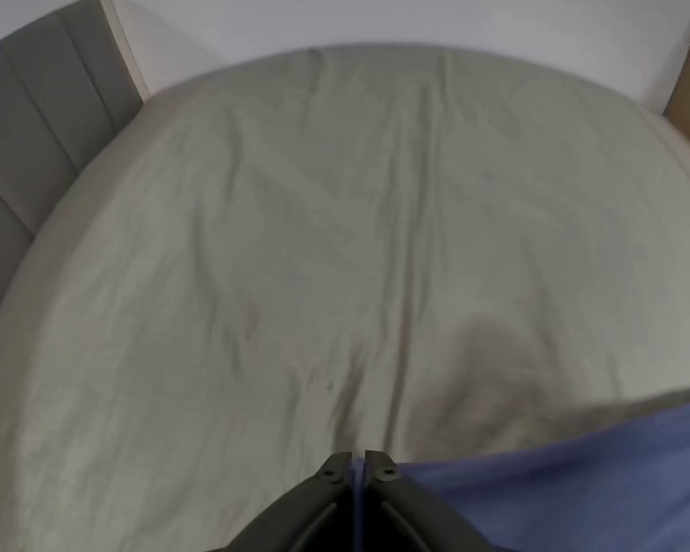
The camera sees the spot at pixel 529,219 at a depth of 21.7 cm.
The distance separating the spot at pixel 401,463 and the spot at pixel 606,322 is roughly 17.1 cm.
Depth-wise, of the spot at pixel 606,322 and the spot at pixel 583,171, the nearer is the spot at pixel 606,322.
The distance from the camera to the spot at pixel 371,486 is 7.5 cm.
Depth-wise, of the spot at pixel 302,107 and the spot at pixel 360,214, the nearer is the spot at pixel 360,214.
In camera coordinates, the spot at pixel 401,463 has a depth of 13.0 cm.
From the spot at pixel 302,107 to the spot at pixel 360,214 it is 22.9 cm.
